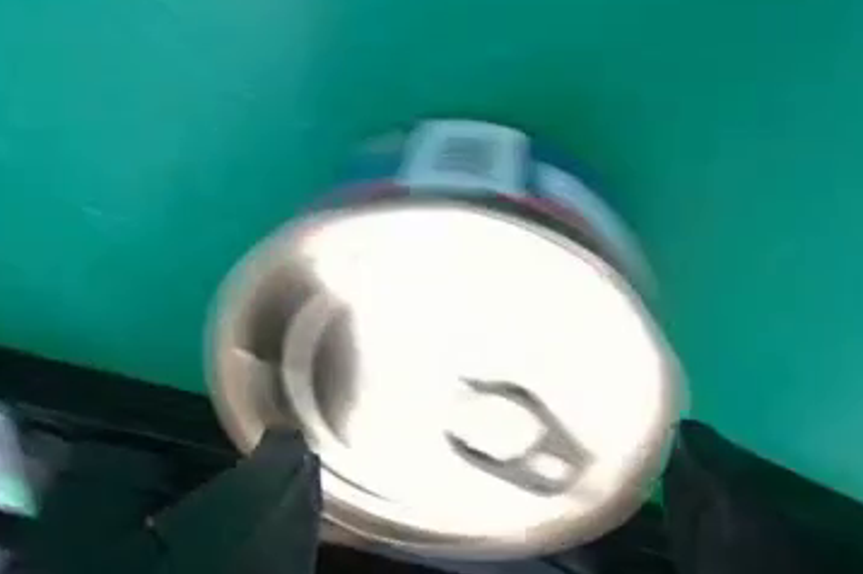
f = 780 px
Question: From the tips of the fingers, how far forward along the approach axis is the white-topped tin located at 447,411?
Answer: 0.040 metres

